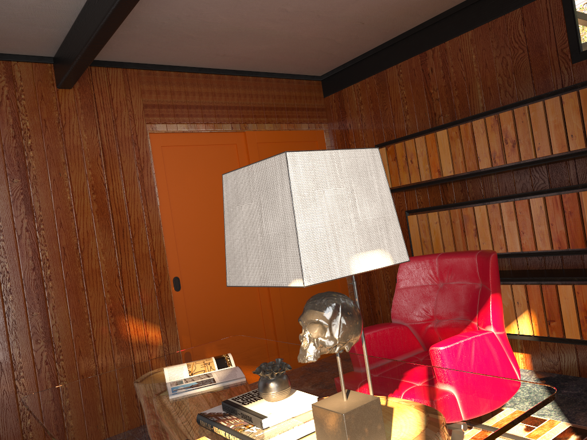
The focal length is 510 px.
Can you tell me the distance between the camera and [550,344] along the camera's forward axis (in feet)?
10.9

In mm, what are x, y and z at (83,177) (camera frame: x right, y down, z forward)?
(-1426, -286, 3450)

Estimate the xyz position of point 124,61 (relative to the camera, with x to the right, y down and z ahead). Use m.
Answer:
(-1.22, -1.15, 3.66)

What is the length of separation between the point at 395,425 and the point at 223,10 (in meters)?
2.61

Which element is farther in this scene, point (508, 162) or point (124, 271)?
point (124, 271)

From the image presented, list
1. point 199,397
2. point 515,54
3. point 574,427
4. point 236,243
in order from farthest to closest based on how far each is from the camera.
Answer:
point 515,54 → point 574,427 → point 199,397 → point 236,243

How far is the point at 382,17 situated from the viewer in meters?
3.59

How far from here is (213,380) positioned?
203 centimetres

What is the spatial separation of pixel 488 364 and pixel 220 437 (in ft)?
4.00

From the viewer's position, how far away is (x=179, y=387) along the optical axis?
2.01 metres

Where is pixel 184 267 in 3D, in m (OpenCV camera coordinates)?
(-0.83, 0.36, 3.87)

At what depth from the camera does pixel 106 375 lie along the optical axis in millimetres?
2470

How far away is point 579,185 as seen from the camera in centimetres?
279

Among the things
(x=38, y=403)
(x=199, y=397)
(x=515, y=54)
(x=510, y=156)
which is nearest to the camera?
(x=199, y=397)

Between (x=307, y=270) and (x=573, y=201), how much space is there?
7.77 ft

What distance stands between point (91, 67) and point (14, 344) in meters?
1.90

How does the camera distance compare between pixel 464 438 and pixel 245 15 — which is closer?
pixel 464 438

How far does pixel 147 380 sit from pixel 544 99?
2.59 meters

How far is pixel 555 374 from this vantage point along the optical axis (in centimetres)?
331

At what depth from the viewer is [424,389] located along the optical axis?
5.34 feet

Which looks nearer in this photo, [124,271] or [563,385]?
[563,385]

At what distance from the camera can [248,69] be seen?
4.26 m

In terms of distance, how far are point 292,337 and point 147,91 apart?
7.58 feet
